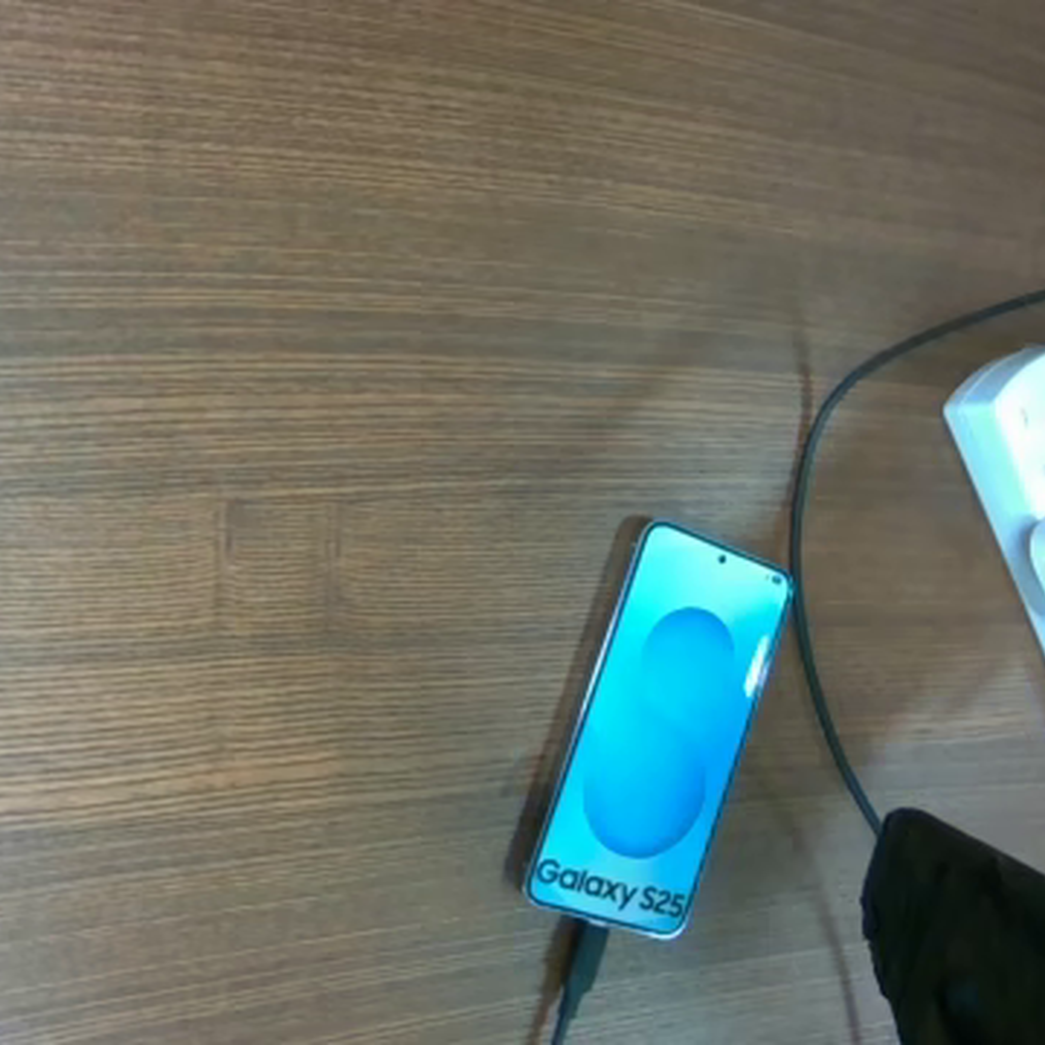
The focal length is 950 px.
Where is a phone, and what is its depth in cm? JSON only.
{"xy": [695, 628], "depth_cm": 35.0}
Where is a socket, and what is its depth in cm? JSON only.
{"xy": [1031, 419], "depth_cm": 37.5}
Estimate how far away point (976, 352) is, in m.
0.40
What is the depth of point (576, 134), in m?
0.34
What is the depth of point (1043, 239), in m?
0.41
